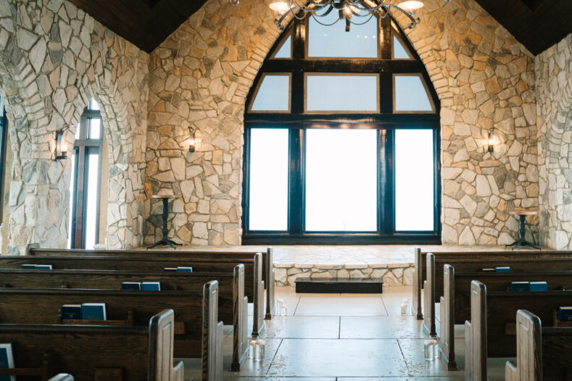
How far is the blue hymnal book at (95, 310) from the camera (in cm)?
280.5
